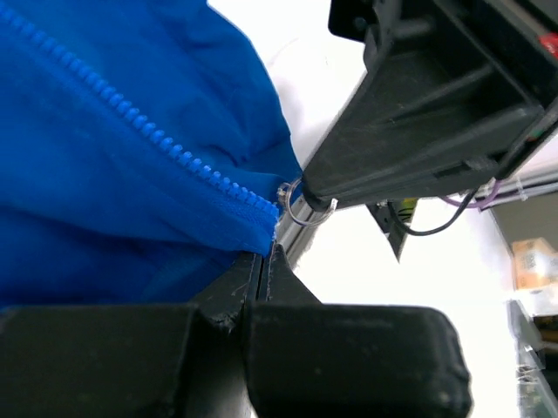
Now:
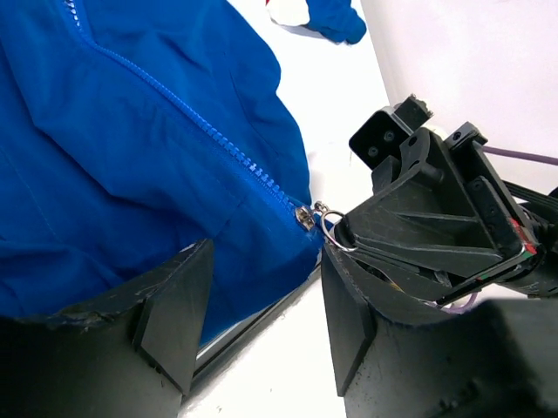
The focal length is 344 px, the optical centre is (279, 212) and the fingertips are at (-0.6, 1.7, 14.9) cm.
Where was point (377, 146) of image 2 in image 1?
[362, 15]
